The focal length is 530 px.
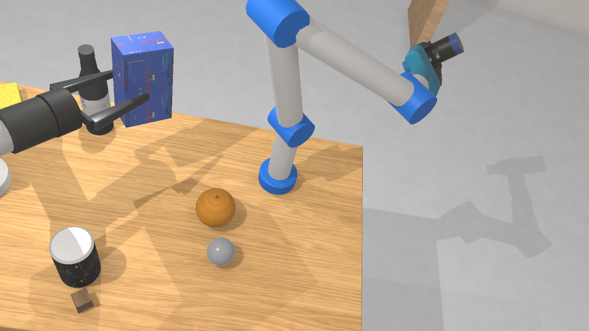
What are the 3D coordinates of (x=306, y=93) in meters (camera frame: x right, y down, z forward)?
(0.053, -0.334, 2.437)

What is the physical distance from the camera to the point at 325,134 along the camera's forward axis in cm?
230.7

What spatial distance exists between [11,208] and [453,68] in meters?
2.25

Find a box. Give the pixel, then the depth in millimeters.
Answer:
(143, 75), 932 millimeters

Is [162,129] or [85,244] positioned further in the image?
[162,129]

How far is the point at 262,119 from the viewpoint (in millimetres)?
2298

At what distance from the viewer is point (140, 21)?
2.53 metres

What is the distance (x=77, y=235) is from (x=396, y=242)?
1367mm

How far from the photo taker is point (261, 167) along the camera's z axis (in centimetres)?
118.5

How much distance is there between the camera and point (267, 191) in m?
1.18

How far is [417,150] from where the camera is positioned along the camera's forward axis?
2346mm

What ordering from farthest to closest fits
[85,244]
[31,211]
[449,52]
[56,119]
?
[449,52]
[31,211]
[85,244]
[56,119]

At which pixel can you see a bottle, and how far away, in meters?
(442,50), 1.196 meters

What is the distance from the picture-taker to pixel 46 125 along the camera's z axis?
0.82 metres

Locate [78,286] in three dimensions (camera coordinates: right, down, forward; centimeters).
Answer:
(-40.3, 22.6, 97.9)

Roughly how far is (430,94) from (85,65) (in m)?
0.67

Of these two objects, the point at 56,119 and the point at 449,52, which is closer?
the point at 56,119

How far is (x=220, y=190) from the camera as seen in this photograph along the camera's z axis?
1.09m

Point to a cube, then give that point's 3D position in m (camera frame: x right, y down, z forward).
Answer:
(82, 300), at (-0.382, 0.243, 0.947)

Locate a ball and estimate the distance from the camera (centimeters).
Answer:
[220,251], 102.3 centimeters

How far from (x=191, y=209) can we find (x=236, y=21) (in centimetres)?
173.6
